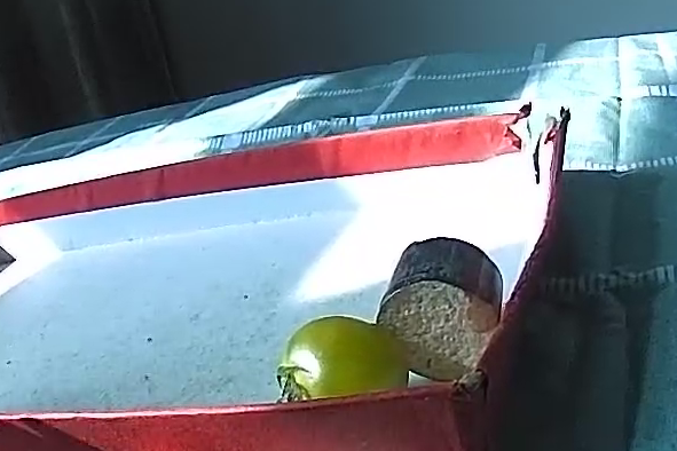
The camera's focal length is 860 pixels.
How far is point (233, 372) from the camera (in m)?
0.284
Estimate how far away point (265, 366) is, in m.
0.283
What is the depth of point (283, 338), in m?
0.297
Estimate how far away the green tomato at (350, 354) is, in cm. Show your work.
Physical span ~ 3.3 cm
Opposite edges: (279, 362), (402, 349)
Apparent span = sqrt((402 - 279)**2 + (362 - 349)**2) = 124 px
Depth = focal length * physical span / apparent span = 860 * 3.3 / 124 = 22.9 cm
